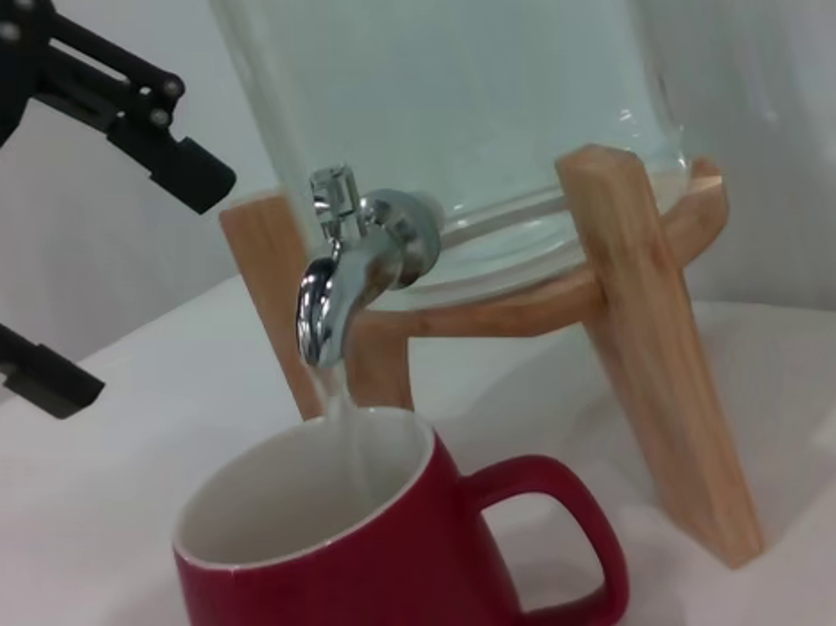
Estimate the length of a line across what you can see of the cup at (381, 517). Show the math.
Physical size ≈ 12.5 cm
Edges: (180, 517), (605, 517)
Size in pixels = 605 - 180 = 425 px
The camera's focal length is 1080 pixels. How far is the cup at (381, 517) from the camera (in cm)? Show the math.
Distance = focal length * physical size / size in pixels = 1080 * 12.5 / 425 = 31.8 cm
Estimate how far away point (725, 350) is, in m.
0.50
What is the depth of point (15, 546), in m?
0.56
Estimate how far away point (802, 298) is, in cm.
51.8
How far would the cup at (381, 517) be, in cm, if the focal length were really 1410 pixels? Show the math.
Distance = focal length * physical size / size in pixels = 1410 * 12.5 / 425 = 41.5 cm
